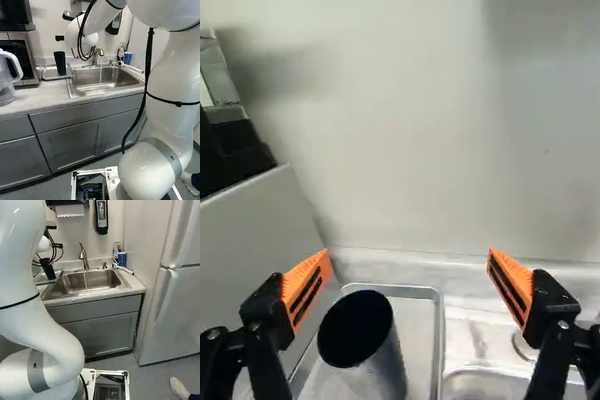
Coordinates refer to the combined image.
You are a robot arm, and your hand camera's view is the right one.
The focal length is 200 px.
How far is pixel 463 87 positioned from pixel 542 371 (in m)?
0.30

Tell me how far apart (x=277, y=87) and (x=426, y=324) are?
49.9cm

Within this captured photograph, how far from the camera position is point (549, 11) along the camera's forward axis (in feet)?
0.71

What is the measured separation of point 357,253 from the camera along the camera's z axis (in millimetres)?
458

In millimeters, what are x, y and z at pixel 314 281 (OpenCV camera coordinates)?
(-67, 63, 155)

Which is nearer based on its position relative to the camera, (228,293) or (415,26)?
(228,293)

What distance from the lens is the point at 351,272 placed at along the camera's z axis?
46.7 centimetres

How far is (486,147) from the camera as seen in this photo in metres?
0.30

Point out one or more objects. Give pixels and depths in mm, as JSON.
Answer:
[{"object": "tray", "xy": [421, 337], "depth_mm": 353}]

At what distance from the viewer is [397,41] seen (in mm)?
270

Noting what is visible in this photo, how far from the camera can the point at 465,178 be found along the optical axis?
33.2cm

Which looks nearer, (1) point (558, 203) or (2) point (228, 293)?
(2) point (228, 293)

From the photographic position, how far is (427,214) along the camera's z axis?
0.38 m

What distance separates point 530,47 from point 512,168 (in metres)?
0.15

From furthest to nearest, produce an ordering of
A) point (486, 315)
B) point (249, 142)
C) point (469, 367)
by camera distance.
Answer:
1. point (486, 315)
2. point (469, 367)
3. point (249, 142)

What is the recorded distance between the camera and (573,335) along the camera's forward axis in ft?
0.31

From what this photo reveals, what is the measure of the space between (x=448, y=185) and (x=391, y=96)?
0.17 metres

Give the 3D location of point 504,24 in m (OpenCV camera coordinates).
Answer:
(0.123, -0.207, 0.233)
